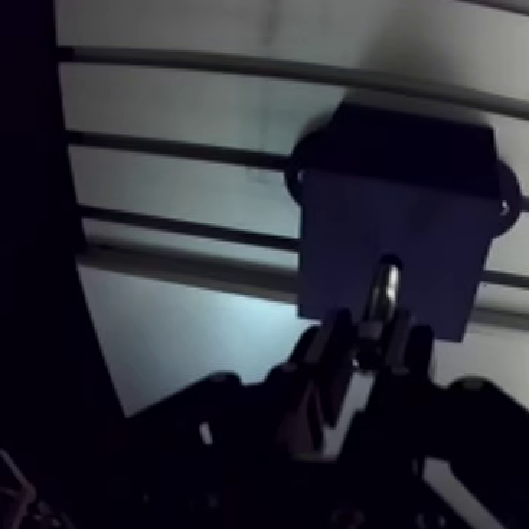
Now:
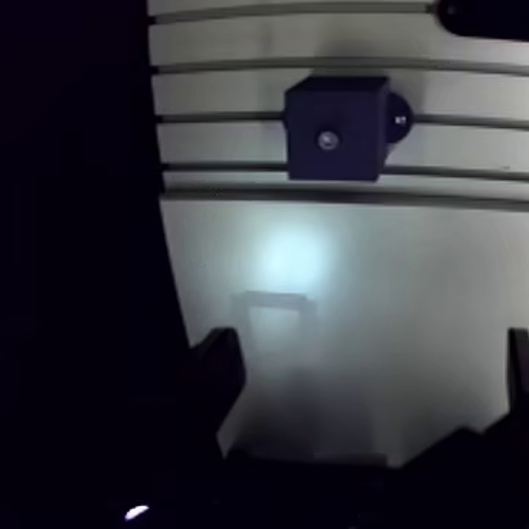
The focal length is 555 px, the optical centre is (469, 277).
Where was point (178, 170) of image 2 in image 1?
[105, 219]
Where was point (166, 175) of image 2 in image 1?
[86, 223]
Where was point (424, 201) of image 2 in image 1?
[504, 322]
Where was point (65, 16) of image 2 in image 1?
out of view
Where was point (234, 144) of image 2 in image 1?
[198, 196]
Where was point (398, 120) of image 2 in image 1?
[502, 209]
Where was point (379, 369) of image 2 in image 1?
hidden
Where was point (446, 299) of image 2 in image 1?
hidden
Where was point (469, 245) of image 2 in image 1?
out of view
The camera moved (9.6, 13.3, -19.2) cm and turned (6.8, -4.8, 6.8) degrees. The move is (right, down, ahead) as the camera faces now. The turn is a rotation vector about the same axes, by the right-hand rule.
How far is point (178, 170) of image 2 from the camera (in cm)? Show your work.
Match in image 1: (105, 219)
Lens distortion: too large to triangulate
Depth by eye: about 49.6 cm
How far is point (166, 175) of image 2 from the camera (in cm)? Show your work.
Match in image 1: (86, 223)
Lens distortion: too large to triangulate
Depth by eye: about 49.5 cm
